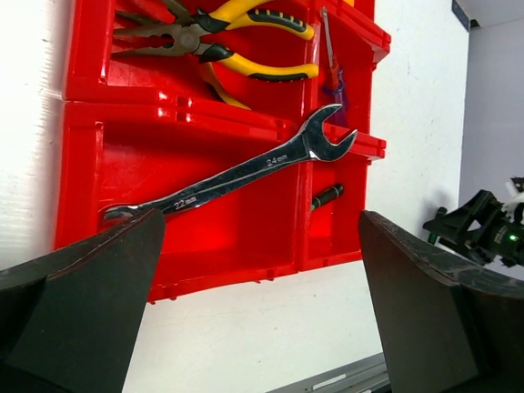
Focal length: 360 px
Where does the silver wrench at column 235, row 175 sit, left or right, with respect to the gripper?
Left.
tcp to the silver wrench at column 235, row 175 along the approach axis, how far
(in centimetres)
Approx. 9.7 cm.
